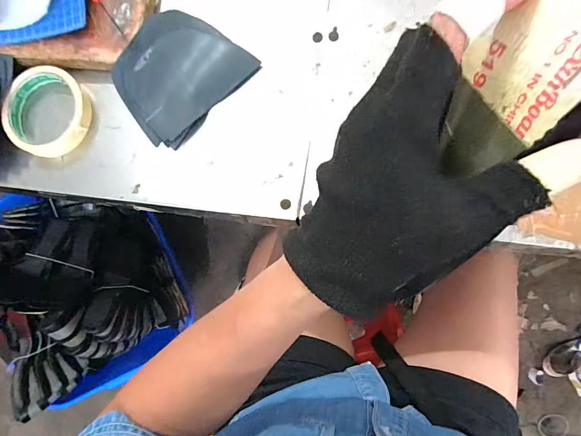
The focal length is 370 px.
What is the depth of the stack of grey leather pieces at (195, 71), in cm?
37.2
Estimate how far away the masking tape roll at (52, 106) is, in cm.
39.5
